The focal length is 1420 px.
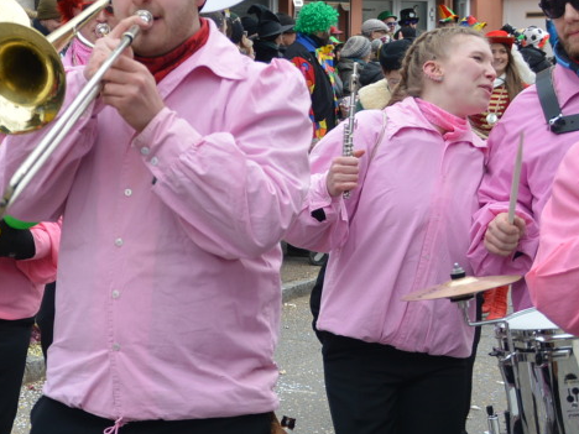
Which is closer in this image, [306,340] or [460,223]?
[460,223]

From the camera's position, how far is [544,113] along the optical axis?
154 inches

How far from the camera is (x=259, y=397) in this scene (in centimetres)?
301

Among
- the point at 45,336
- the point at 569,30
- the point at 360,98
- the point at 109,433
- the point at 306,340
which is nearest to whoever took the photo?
the point at 109,433

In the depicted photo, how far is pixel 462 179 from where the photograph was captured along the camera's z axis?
4.08m

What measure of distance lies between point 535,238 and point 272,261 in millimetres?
1019

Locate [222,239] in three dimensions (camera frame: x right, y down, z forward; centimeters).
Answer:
(-13, 4, 284)

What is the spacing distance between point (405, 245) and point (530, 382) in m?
0.67

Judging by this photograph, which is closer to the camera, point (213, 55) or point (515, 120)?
point (213, 55)

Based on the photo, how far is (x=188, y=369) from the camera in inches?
115

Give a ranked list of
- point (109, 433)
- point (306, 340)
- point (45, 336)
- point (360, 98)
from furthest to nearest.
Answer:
1. point (306, 340)
2. point (360, 98)
3. point (45, 336)
4. point (109, 433)

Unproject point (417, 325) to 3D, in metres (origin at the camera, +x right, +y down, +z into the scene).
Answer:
(0.35, 0.30, 3.89)

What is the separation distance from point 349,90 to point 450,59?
27.0ft

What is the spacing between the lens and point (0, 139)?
3949 mm

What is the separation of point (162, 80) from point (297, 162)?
334mm

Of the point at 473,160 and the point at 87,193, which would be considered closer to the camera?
the point at 87,193

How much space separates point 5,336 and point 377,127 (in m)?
1.33

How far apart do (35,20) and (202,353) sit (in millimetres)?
3492

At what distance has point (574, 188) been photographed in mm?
2807

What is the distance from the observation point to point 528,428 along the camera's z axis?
3481 mm

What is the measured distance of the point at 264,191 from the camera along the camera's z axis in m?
2.84

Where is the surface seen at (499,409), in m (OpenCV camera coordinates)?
(1.09, 1.00, 7.39)

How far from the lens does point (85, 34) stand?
3.88 m
